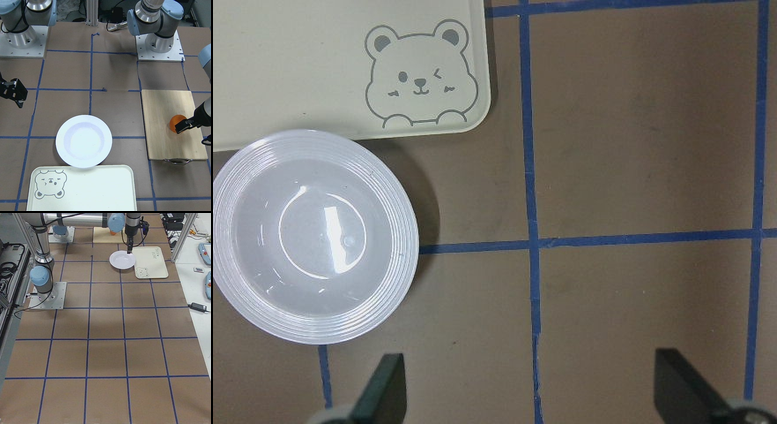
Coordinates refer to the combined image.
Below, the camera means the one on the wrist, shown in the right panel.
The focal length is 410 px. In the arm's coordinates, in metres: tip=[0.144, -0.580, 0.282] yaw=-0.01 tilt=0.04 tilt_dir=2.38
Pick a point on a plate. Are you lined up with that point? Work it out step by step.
Plate: at (230, 229)
Spot straight below the gripper: (516, 243)
Gap right in the image ≈ -0.293 m
Gap up in the image ≈ 0.023 m
Image right, in the arm's axes = (cos(yaw), sin(yaw)) = (cos(-0.01), sin(-0.01)) = (1.000, -0.010)
Image up, in the arm's axes = (-sin(yaw), cos(yaw)) = (0.010, 1.000)
Move = gap right × image right + gap up × image up = -0.293 × (1.000, -0.010) + 0.023 × (0.010, 1.000) = (-0.293, 0.026) m
Goal = tip + move = (0.144, -0.580) + (-0.293, 0.026) = (-0.149, -0.554) m
Length of the move = √((-0.293)² + 0.026²) = 0.294 m
Lined up (within 0.02 m)? 0.294 ≥ 0.02, so no
